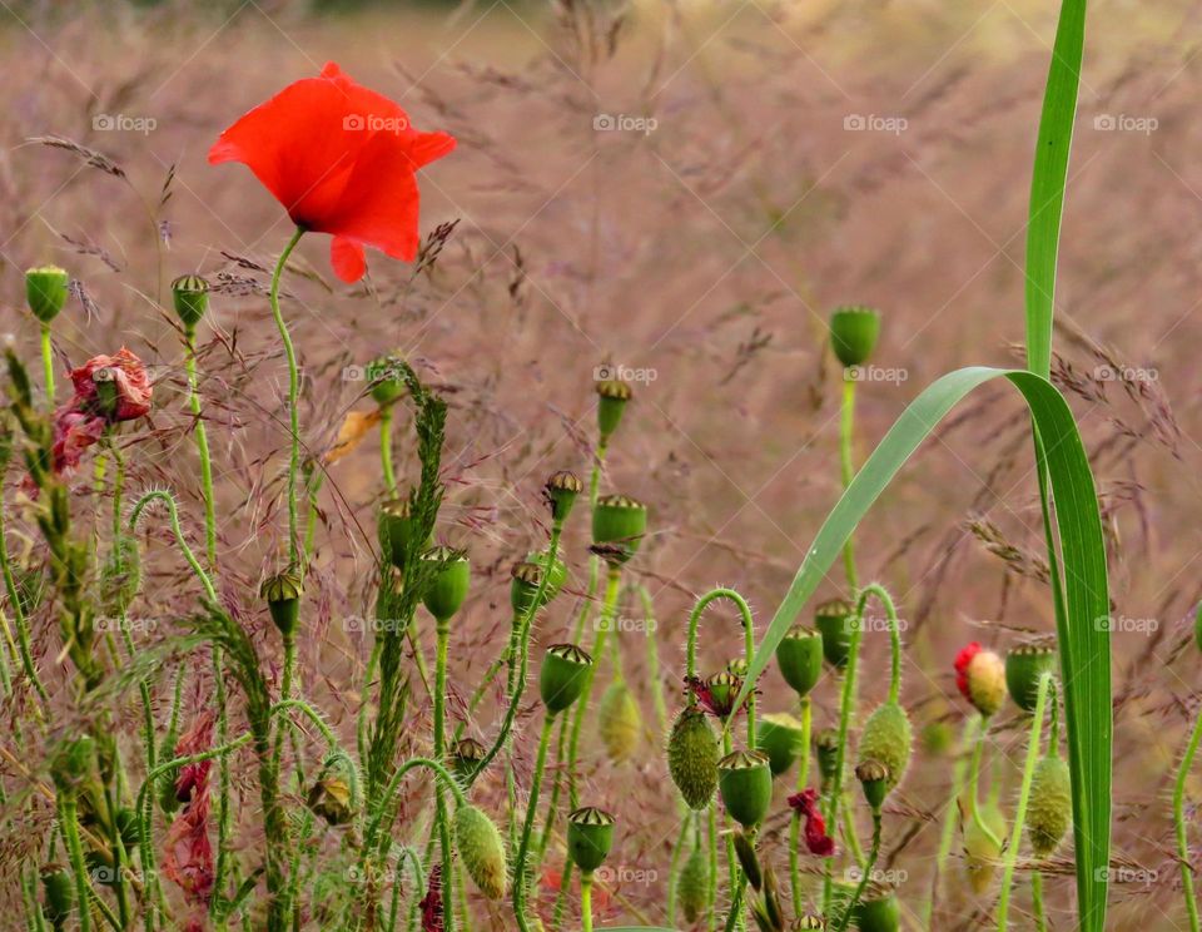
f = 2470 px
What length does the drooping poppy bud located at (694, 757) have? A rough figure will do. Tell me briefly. It measures roughly 21 mm.
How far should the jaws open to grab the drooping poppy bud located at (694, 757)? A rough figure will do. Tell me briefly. It measures about 11 mm.
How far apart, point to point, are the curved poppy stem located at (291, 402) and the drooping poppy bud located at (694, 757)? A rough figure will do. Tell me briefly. ~108 mm
